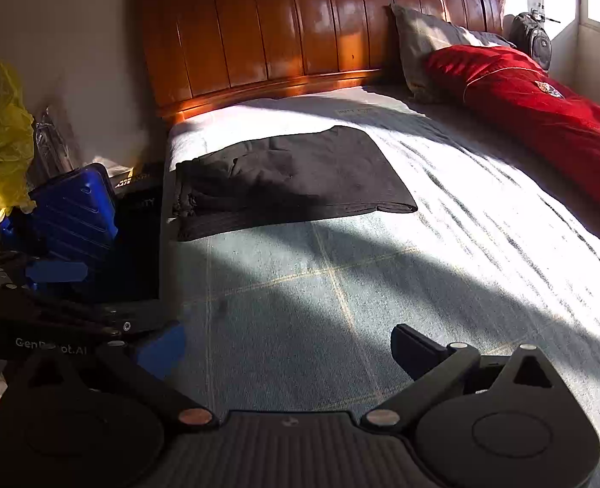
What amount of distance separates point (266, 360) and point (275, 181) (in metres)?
0.26

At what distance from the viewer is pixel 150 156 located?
3.485 ft

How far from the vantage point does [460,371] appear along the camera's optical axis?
2.93 inches

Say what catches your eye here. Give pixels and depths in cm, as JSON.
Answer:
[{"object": "blue suitcase", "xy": [74, 209], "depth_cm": 66.2}, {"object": "bed", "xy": [365, 291], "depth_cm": 30.8}]

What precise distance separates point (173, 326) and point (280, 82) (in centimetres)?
99.5

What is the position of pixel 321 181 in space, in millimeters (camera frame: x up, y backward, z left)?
(87, -441, -30)

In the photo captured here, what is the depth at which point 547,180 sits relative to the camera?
46.6cm

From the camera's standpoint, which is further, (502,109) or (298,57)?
(298,57)

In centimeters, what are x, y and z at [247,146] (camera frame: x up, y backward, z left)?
(17.8, -55.8, 9.5)

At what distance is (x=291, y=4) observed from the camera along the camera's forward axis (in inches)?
31.94

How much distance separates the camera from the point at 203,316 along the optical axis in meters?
0.30

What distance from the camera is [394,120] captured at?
27.25 inches

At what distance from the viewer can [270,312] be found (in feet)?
0.98

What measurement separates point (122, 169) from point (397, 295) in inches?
44.16

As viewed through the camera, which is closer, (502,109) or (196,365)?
(196,365)

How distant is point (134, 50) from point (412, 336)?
1.14m

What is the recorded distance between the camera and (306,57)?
92.3cm
